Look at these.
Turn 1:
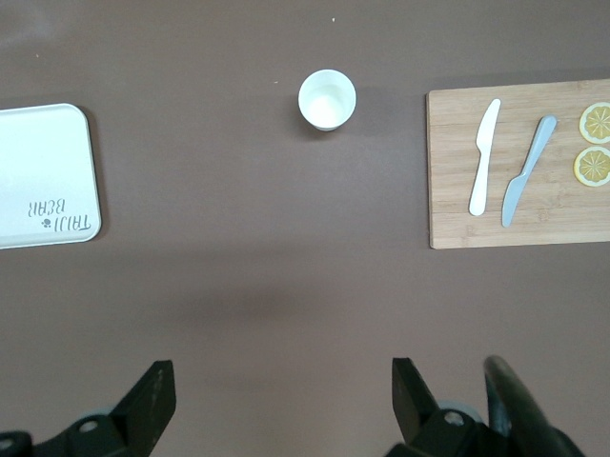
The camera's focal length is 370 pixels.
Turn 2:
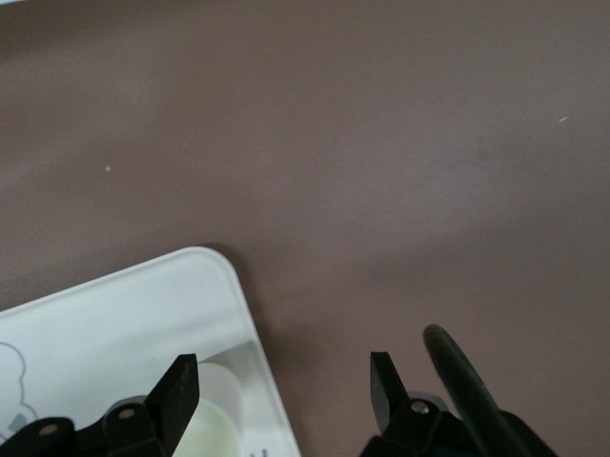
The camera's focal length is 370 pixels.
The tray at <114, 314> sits 11.4 in from the camera.
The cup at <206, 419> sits 8.9 in from the camera.
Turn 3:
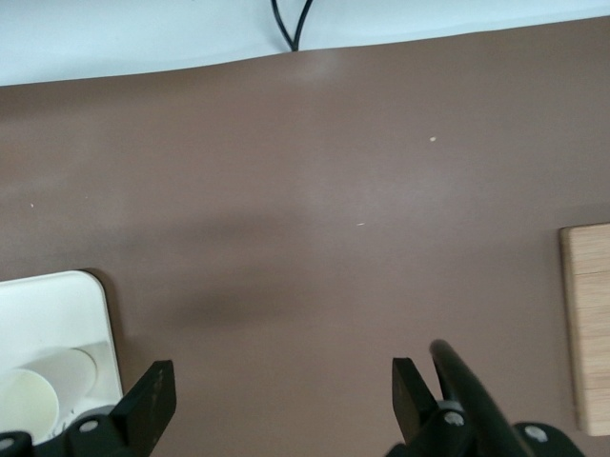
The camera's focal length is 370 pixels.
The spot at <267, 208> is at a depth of 16.6 in.
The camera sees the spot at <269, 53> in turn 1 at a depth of 22.2 in.
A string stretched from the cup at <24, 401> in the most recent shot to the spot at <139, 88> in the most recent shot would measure 13.7 in.
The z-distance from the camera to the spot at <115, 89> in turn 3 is 16.5 in.
